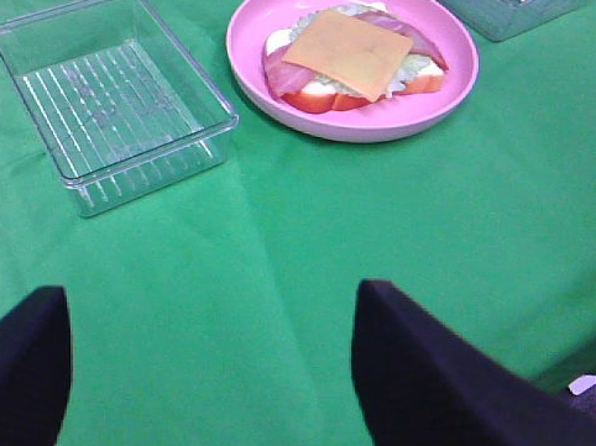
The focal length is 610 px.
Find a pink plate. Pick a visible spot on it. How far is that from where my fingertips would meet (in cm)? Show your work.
Where the fingertips would meet: at (208, 325), depth ≈ 12.1 cm
Pink plate: at (273, 8), depth ≈ 57.8 cm
Ahead = object depth - fingertip depth = 57.8 - 12.1 = 45.7 cm
Right of the fingertips ≈ 6.1 cm
Down from the fingertips ≈ -18.1 cm
Distance = sqrt(ahead^2 + right^2 + down^2) = sqrt(45.7^2 + 6.1^2 + (-18.1)^2) = 49.5 cm
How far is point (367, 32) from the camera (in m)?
0.521
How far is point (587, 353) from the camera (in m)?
0.400
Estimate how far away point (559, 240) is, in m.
0.432
